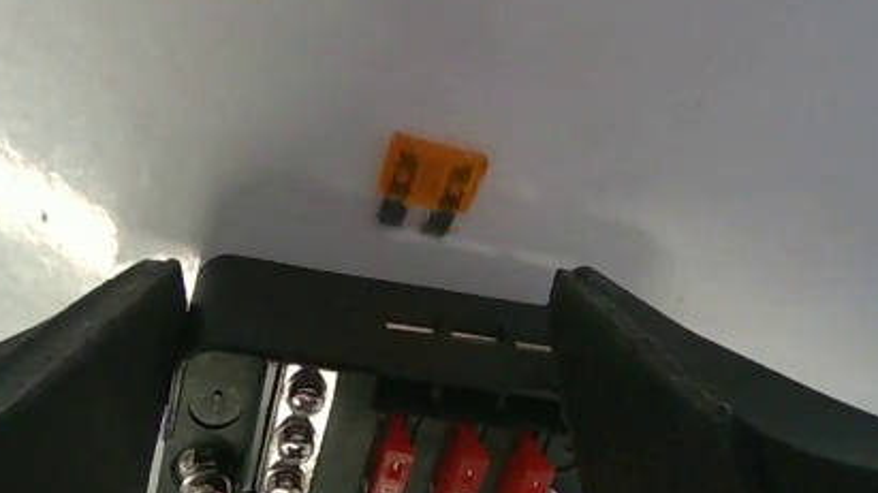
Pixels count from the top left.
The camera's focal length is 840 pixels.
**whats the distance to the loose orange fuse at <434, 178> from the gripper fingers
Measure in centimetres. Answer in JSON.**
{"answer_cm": 2.6}

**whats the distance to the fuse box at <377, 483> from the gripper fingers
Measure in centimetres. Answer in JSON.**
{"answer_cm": 3.6}

